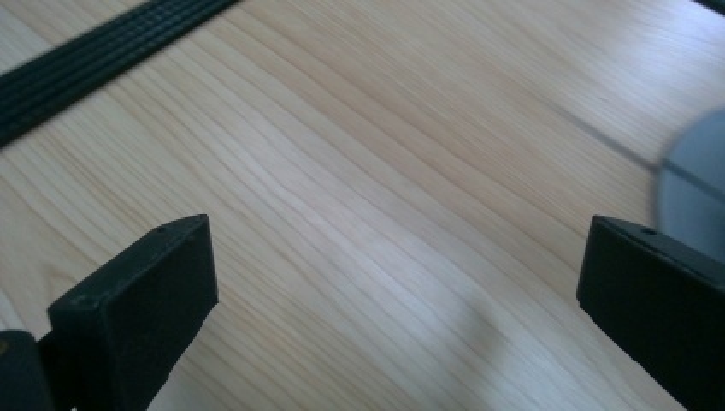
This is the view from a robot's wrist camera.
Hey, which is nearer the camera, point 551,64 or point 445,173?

point 445,173

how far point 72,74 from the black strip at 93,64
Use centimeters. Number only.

0.9

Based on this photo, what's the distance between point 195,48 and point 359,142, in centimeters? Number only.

9.0

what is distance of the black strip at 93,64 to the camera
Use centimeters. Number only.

15.8

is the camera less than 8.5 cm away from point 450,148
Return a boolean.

False

